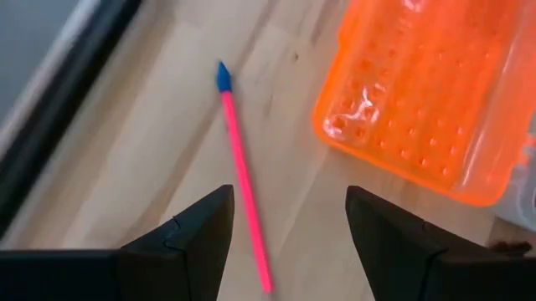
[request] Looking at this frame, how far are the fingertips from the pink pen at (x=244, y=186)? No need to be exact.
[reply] about 4 in
